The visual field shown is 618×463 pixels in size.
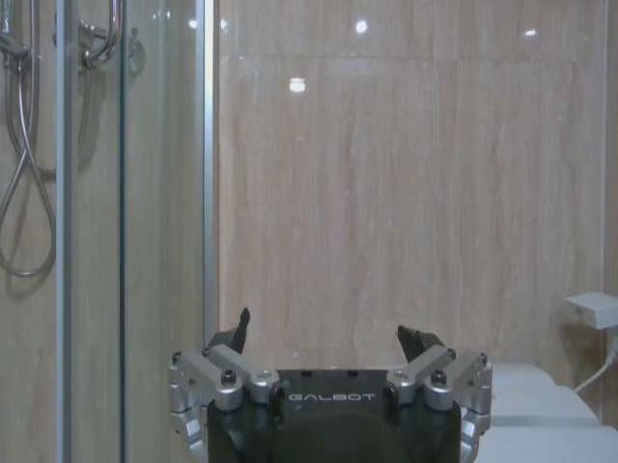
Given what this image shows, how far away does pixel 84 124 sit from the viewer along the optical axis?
367mm

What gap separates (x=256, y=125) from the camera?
80.0 centimetres

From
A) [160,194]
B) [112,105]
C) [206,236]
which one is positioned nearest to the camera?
[112,105]

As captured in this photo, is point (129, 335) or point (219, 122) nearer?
point (129, 335)

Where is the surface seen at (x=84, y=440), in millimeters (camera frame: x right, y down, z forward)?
(-250, 172, 345)

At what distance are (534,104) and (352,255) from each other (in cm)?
58.9

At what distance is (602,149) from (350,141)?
69.1 centimetres

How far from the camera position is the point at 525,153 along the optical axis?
83.3cm

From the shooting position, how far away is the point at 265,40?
2.683ft

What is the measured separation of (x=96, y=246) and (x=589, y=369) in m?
1.104

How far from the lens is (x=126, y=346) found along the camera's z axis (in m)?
0.413

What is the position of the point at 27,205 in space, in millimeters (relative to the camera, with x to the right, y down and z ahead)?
(-644, -49, 709)

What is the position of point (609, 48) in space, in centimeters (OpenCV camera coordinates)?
(80.6, -37.5, 83.0)

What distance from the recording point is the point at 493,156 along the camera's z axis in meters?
0.831

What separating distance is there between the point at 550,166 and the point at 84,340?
1049mm

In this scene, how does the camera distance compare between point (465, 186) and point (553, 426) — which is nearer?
point (553, 426)

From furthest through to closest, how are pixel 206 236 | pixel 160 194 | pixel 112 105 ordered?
pixel 206 236 > pixel 160 194 > pixel 112 105

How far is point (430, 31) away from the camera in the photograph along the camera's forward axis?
2.740ft

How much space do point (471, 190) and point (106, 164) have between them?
81.0 centimetres

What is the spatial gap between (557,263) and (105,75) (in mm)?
1037

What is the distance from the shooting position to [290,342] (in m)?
0.764

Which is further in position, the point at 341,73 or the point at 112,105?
the point at 341,73

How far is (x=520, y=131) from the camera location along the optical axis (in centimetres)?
83.4
